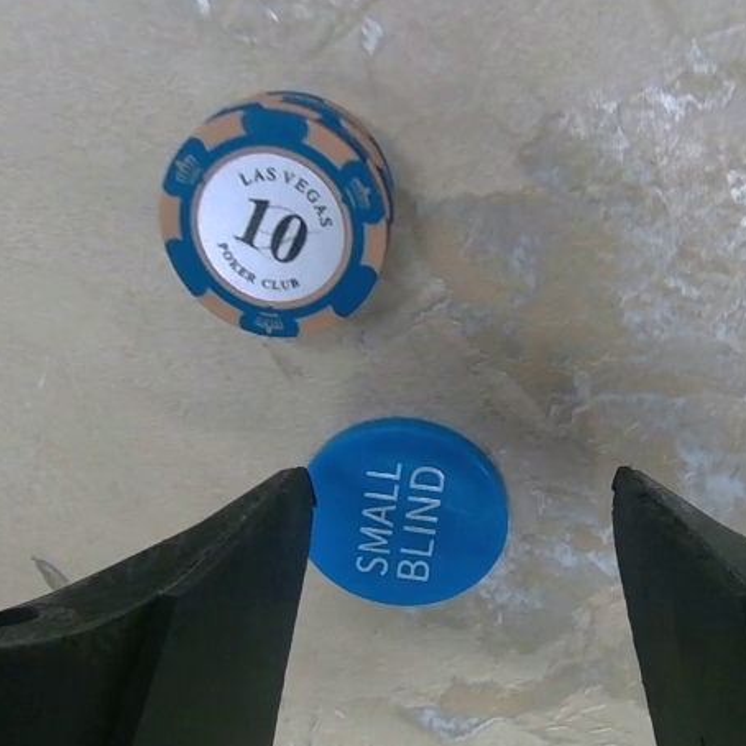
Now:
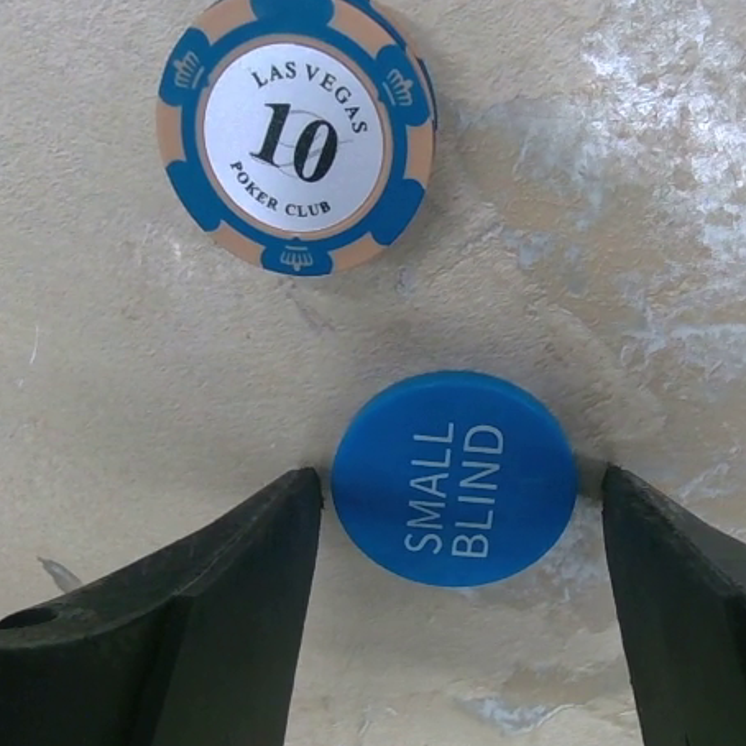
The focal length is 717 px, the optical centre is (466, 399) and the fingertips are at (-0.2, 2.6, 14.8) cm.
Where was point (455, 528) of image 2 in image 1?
[400, 554]
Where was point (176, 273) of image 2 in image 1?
[170, 321]
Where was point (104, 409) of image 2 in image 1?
[99, 432]
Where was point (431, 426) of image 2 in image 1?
[382, 464]
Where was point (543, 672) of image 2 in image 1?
[477, 687]
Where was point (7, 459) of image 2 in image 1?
[11, 469]
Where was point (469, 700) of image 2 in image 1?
[410, 708]
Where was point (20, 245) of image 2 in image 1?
[37, 289]
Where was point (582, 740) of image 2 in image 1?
out of view
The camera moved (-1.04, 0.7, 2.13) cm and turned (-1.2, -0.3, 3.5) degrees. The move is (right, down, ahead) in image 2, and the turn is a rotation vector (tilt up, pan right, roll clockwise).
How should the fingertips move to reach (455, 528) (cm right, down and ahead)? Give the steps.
In image 1: (400, 554)
Lens distortion: small
Corrected for the turn = (400, 554) rotated by (1.2, 0.3, -3.5) degrees = (413, 542)
Disparity in x = 413 − 455 = -42 px
Pixels from centre = 413 − 466 = -53 px
Depth = (focal length × move right − pixels from centre × move ahead) / disparity = (717 × (-1.04) − (-53) × 2.13) / (-42) = (-745.68 − (-112.89)) / (-42) = -632.79 / (-42) = 15.1 cm
Right of the camera = (x − centre x) × depth / focal length = (455 − 466) × 15.1 / 717 = -0.2 cm
Down from the camera = (y − centre y) × depth / focal length = (528 − 399) × 15.1 / 717 = 2.7 cm
From the fingertips = (right, down, depth) − fingertips = (-0.2, 2.7, 15.1) − (-0.2, 2.6, 14.8) = (0.0, 0.1, 0.3) cm
If I closed now, would that point be between the fingertips? yes
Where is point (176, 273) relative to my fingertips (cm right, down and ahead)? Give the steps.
In image 1: (170, 321)
Lens distortion: small
Corrected for the turn = (170, 321) rotated by (1.2, 0.3, -3.5) degrees = (169, 324)
Disparity in y = 324 − 273 = 51 px
Pixels from centre = 324 − 399 = -75 px
Depth = (focal length × move down − pixels from centre × move ahead) / disparity = (717 × 0.7 − (-75) × 2.13) / 51 = (501.9 − (-159.75)) / 51 = 661.65 / 51 = 13.0 cm
Right of the camera = (x − centre x) × depth / focal length = (176 − 466) × 13.0 / 717 = -5.3 cm
Down from the camera = (y − centre y) × depth / focal length = (273 − 399) × 13.0 / 717 = -2.3 cm
From the fingertips = (right, down, depth) − fingertips = (-5.3, -2.3, 13.0) − (-0.2, 2.6, 14.8) = (-5.1, -4.9, -1.8) cm
If I closed now, would that point be between the fingertips? no
